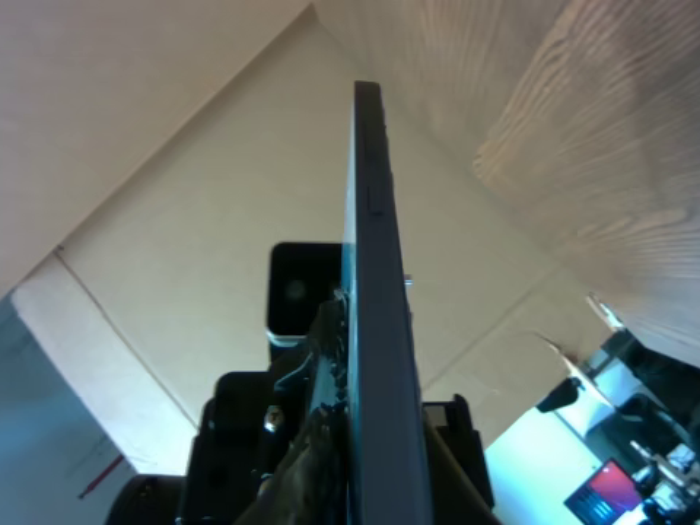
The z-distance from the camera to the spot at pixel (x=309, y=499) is 6 cm.
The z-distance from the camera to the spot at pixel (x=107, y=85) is 62 cm.
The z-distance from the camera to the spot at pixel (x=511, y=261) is 82 cm.
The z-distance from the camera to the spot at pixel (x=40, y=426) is 248 cm.
